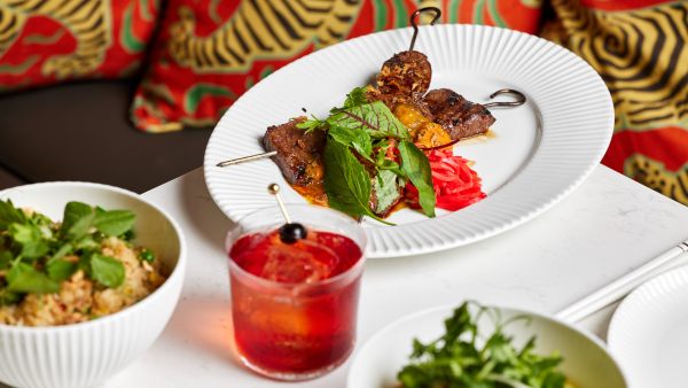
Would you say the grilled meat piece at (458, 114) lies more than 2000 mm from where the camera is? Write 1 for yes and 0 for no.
0
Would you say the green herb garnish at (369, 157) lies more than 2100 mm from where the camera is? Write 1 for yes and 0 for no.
0
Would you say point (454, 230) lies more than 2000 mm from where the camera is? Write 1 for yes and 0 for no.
0
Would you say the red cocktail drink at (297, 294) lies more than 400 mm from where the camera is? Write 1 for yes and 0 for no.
1
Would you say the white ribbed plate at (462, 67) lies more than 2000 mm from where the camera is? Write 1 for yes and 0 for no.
0
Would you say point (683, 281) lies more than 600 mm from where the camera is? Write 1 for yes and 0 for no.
1
